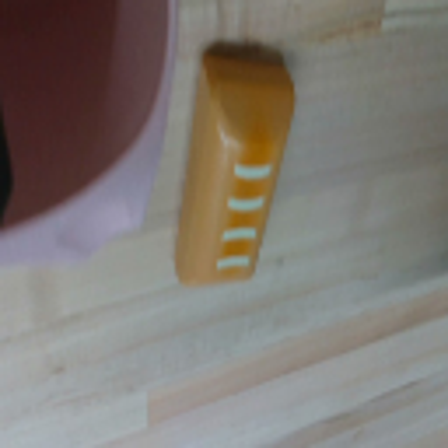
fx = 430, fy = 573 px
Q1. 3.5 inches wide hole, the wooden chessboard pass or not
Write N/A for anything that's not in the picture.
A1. N/A

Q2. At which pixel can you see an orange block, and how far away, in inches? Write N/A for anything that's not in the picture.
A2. (229, 166), 8.1 inches

